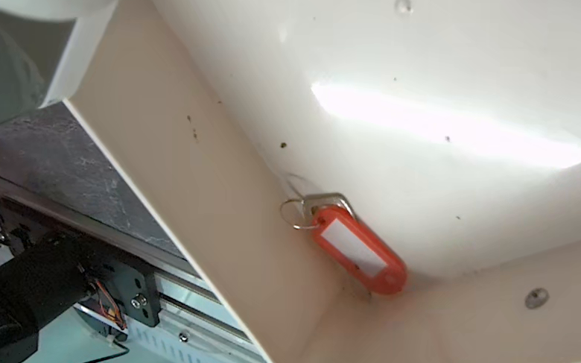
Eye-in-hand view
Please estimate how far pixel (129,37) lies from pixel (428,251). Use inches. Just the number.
5.4
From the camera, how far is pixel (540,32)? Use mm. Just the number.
138
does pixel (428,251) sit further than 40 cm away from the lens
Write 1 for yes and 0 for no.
0
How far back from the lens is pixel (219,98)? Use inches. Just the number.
8.7
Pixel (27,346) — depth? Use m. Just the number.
0.478
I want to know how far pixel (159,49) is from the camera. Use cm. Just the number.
21.2
